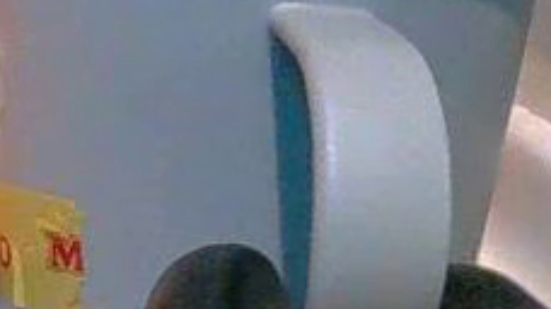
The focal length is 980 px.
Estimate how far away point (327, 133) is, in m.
0.091
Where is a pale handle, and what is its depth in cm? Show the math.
Pixel: (373, 100)
Opposite edges: (310, 246), (448, 243)
Size in pixels = sqrt((448 - 310)^2 + (246 - 243)^2) = 138 px
Physical size: about 1.2 cm
Depth = focal length * physical size / size in pixels = 980 * 1.2 / 138 = 8.5 cm
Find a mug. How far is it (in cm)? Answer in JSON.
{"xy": [271, 68], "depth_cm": 10.6}
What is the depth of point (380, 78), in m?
0.095
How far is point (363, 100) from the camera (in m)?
0.093
